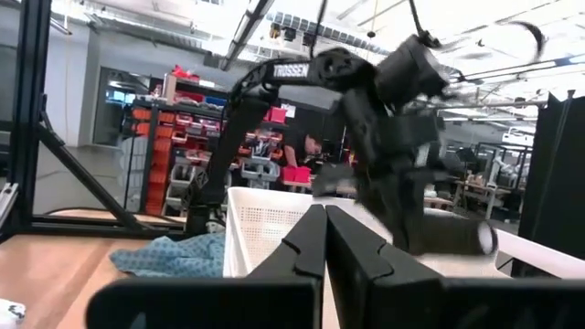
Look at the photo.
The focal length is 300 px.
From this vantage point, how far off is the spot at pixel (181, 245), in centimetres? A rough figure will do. Its depth is about 61 cm.
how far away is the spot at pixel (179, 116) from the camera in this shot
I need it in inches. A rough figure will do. Depth: 90 in.
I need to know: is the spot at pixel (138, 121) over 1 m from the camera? yes
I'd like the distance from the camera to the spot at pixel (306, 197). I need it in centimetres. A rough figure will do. I'd estimate 42 cm.
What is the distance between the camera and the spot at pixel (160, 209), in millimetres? The depth is 2440 mm.
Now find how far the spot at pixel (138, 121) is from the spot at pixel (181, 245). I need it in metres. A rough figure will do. Approximately 2.10 m.
